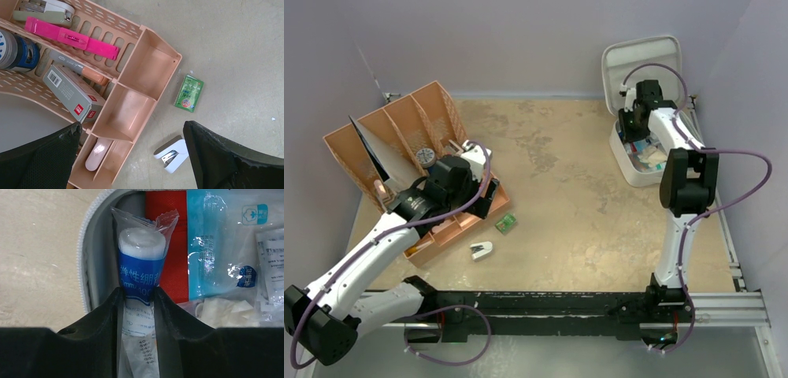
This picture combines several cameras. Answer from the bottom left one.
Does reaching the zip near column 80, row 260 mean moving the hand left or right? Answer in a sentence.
With the gripper as reference, the zip near column 80, row 260 sits to the left.
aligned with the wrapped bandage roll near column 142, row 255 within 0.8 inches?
Nope
